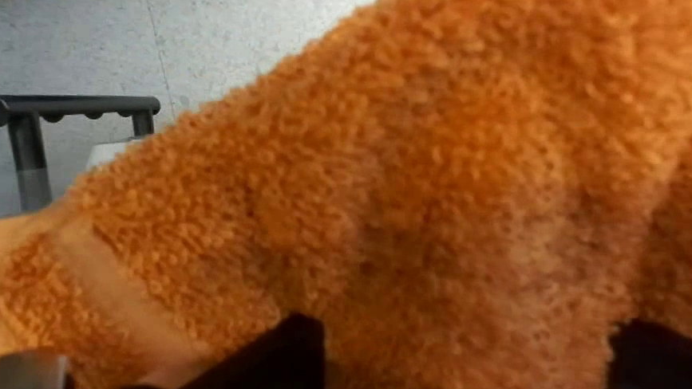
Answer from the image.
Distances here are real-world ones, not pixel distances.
Say how far the point at (512, 279) is from the point at (253, 137).
=> 5.9 cm
depth from camera for the point at (550, 112)
=> 11.1 cm
camera to the point at (512, 279) distance pls
=> 11.6 cm
What's the camera's distance to the point at (386, 113)?
=> 11.3 cm
Can you measure the point at (140, 186) to the point at (497, 238)?
=> 7.3 cm
Is the point at (599, 367) less than 9.7 cm from the camera?
=> No
